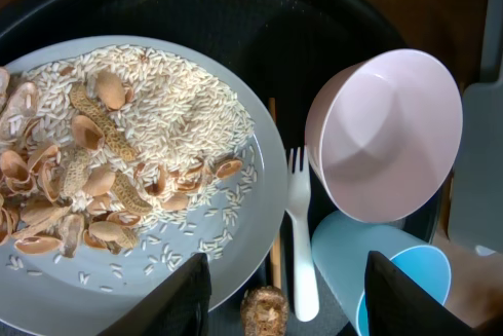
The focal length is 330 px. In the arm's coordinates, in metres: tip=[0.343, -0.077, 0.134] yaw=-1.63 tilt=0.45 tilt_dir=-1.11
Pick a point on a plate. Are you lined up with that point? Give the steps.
Plate: pixel (44, 304)
Where the gripper would land: (208, 158)
Error right in the picture ~ -0.099 m
Error up in the picture ~ -0.080 m
Picture right, in the arm's axes = (cos(yaw), sin(yaw)) = (cos(-1.63), sin(-1.63)) = (-0.059, -0.998)
Picture up, in the arm's axes = (-sin(yaw), cos(yaw)) = (0.998, -0.059)
Move = error right * picture right + error up * picture up = -0.099 * (-0.059, -0.998) + (-0.080) * (0.998, -0.059) = (-0.074, 0.104) m
New position = tip + move = (0.343, -0.077) + (-0.074, 0.104) = (0.269, 0.027) m
Length of the move = sqrt((-0.074)**2 + 0.104**2) = 0.128 m
Lined up (within 0.02 m)? 0.128 >= 0.02, so no
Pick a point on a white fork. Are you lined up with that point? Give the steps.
White fork: pixel (306, 295)
Where the gripper would land: (208, 158)
Error right in the picture ~ 0.077 m
Error up in the picture ~ -0.129 m
Picture right, in the arm's axes = (cos(yaw), sin(yaw)) = (cos(-1.63), sin(-1.63)) = (-0.059, -0.998)
Picture up, in the arm's axes = (-sin(yaw), cos(yaw)) = (0.998, -0.059)
Move = error right * picture right + error up * picture up = 0.077 * (-0.059, -0.998) + (-0.129) * (0.998, -0.059) = (-0.133, -0.069) m
New position = tip + move = (0.343, -0.077) + (-0.133, -0.069) = (0.210, -0.146) m
Length of the move = sqrt((-0.133)**2 + (-0.069)**2) = 0.150 m
Lined up (within 0.02 m)? 0.150 >= 0.02, so no
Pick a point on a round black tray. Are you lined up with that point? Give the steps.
Round black tray: pixel (272, 19)
Where the gripper would land: (208, 158)
Error right in the picture ~ 0.048 m
Error up in the picture ~ 0.088 m
Picture right, in the arm's axes = (cos(yaw), sin(yaw)) = (cos(-1.63), sin(-1.63)) = (-0.059, -0.998)
Picture up, in the arm's axes = (-sin(yaw), cos(yaw)) = (0.998, -0.059)
Move = error right * picture right + error up * picture up = 0.048 * (-0.059, -0.998) + 0.088 * (0.998, -0.059) = (0.085, -0.053) m
New position = tip + move = (0.343, -0.077) + (0.085, -0.053) = (0.428, -0.130) m
Length of the move = sqrt(0.085**2 + (-0.053)**2) = 0.100 m
Lined up (within 0.02 m)? 0.100 >= 0.02, so no
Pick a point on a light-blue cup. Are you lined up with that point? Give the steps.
Light-blue cup: pixel (345, 237)
Where the gripper would land: (208, 158)
Error right in the picture ~ 0.091 m
Error up in the picture ~ -0.062 m
Picture right, in the arm's axes = (cos(yaw), sin(yaw)) = (cos(-1.63), sin(-1.63)) = (-0.059, -0.998)
Picture up, in the arm's axes = (-sin(yaw), cos(yaw)) = (0.998, -0.059)
Move = error right * picture right + error up * picture up = 0.091 * (-0.059, -0.998) + (-0.062) * (0.998, -0.059) = (-0.067, -0.087) m
New position = tip + move = (0.343, -0.077) + (-0.067, -0.087) = (0.276, -0.164) m
Length of the move = sqrt((-0.067)**2 + (-0.087)**2) = 0.110 m
Lined up (within 0.02 m)? 0.110 >= 0.02, so no
